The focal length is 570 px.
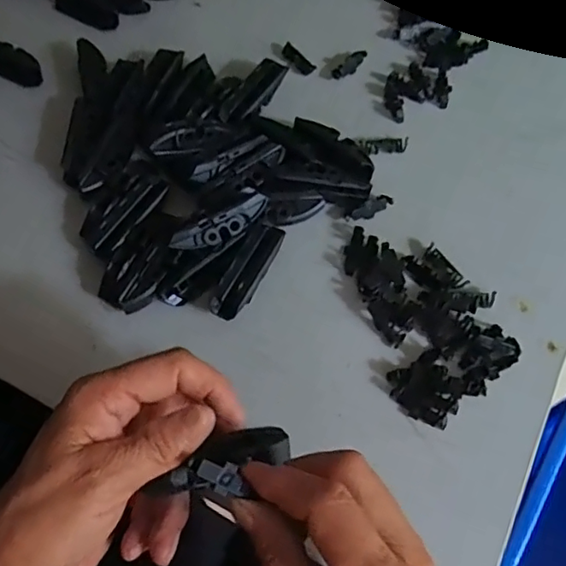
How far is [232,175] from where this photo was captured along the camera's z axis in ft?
1.282

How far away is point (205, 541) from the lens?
0.391 m

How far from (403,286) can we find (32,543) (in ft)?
0.807

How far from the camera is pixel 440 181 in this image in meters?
0.403

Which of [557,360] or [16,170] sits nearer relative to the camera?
[557,360]

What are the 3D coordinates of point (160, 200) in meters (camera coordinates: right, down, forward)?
(-0.084, -0.056, 0.385)

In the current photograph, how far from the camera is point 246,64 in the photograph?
0.463m

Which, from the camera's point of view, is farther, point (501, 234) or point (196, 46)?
point (196, 46)

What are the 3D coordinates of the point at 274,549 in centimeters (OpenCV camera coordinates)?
(-0.3, 11.1, 23.6)

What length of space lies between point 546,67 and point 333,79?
0.171 meters

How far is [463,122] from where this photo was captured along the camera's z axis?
431 mm

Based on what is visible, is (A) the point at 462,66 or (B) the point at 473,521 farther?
(A) the point at 462,66

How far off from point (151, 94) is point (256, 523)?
1.053 feet

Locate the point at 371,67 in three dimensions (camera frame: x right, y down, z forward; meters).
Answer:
(0.072, -0.175, 0.460)

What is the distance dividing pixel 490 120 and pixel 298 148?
15.2 centimetres

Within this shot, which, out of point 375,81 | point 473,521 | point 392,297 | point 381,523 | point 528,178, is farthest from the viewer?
point 375,81

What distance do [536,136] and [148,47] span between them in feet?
1.029

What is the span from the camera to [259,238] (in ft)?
1.223

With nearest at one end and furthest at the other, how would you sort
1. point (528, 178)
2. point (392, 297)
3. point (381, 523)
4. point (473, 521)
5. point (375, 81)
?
point (381, 523) → point (473, 521) → point (392, 297) → point (528, 178) → point (375, 81)

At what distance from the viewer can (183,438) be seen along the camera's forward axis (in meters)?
0.247

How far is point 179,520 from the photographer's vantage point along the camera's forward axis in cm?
25.9

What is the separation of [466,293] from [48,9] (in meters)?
0.421

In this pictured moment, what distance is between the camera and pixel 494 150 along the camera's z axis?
414mm
